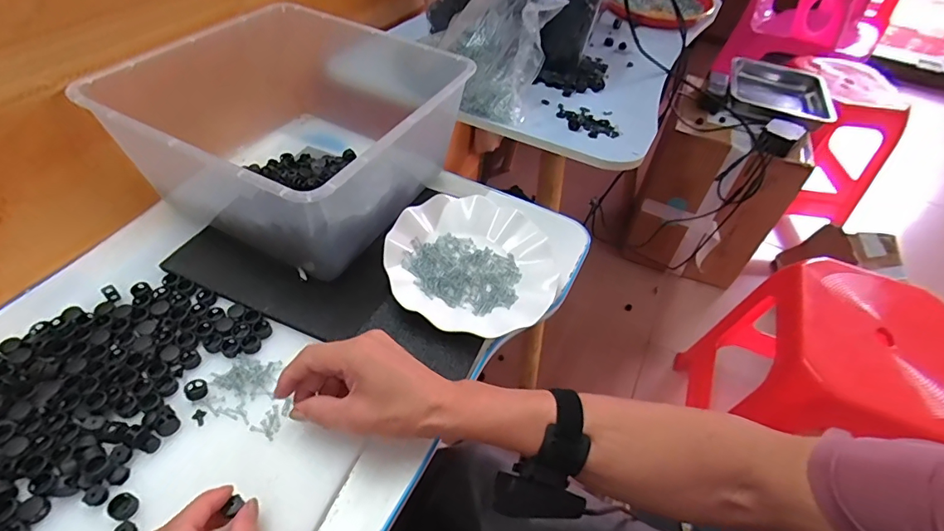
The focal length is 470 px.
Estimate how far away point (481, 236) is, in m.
0.49
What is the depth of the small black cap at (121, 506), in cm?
34.5
